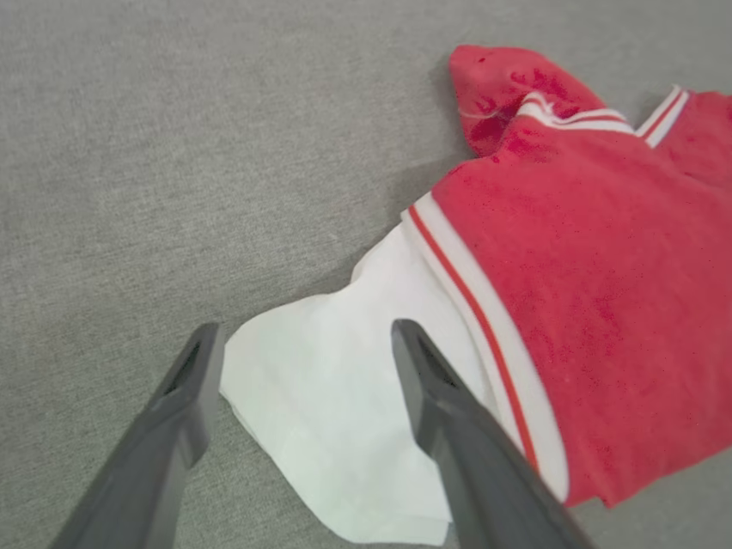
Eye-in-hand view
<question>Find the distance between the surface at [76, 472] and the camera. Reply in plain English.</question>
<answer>Depth: 0.143 metres.</answer>
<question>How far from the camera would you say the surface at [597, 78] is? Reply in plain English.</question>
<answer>About 0.300 metres from the camera.</answer>
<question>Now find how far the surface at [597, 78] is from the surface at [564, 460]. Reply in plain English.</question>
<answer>roughly 0.250 metres</answer>
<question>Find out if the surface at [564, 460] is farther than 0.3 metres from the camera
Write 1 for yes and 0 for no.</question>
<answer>0</answer>
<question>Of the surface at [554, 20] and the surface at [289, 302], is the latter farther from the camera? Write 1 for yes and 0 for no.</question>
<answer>0</answer>
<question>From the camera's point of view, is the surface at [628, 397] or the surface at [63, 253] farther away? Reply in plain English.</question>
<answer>the surface at [628, 397]</answer>
